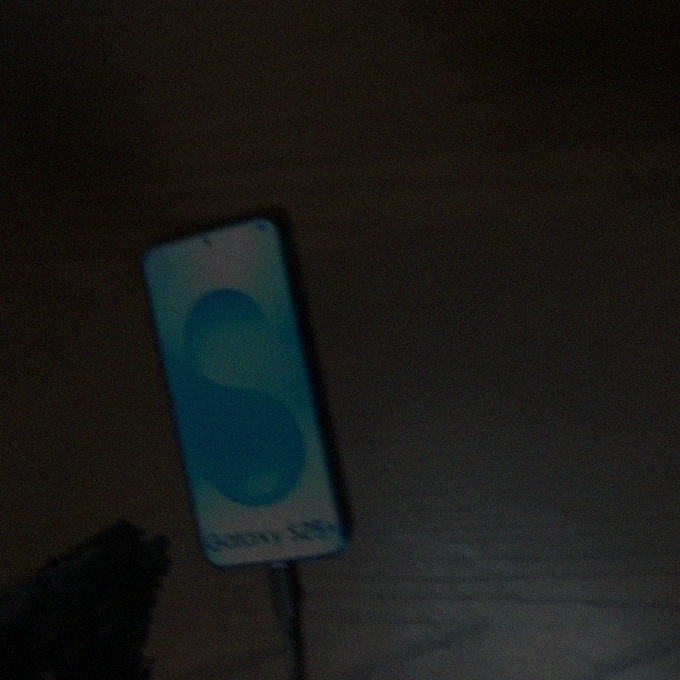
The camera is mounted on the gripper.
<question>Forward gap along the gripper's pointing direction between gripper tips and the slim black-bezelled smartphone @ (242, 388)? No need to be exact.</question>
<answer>roughly 7 inches</answer>
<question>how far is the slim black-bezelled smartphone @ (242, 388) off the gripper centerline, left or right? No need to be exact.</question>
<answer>left by 4 inches</answer>
